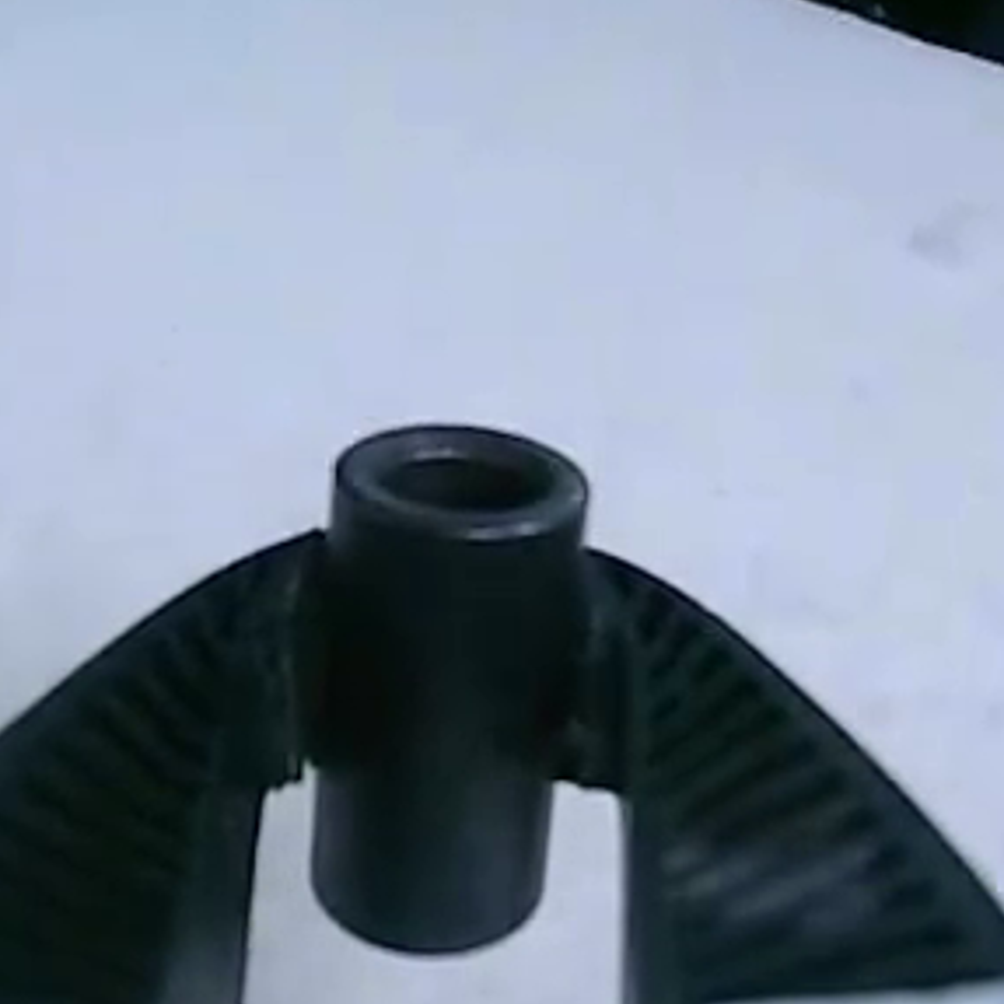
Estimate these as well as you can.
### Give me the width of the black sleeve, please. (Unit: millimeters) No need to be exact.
22

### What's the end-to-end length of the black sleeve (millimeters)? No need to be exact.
41

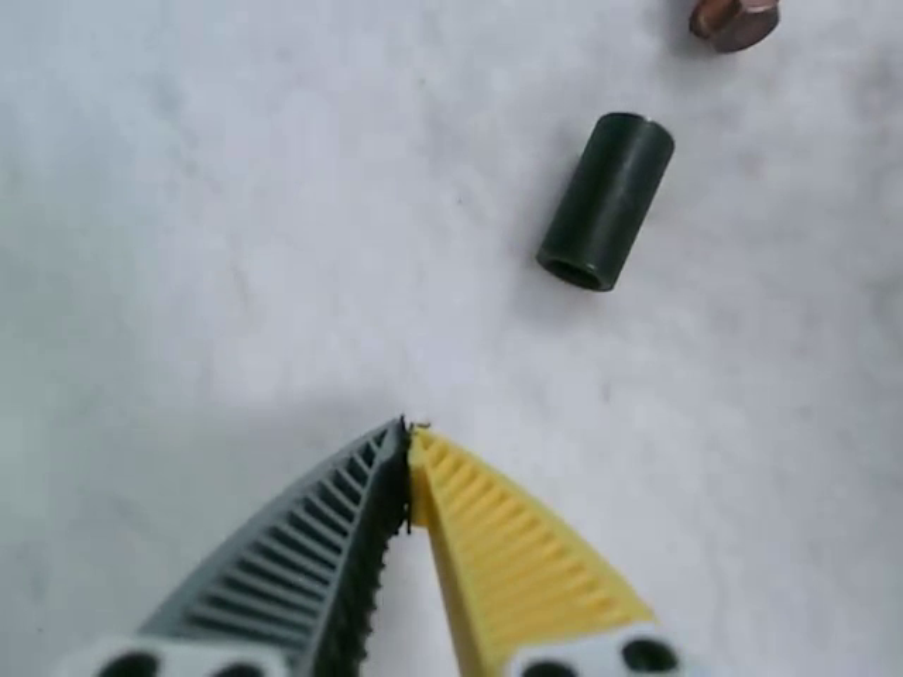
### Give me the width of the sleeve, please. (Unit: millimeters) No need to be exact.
17

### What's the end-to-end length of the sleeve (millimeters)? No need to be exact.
37

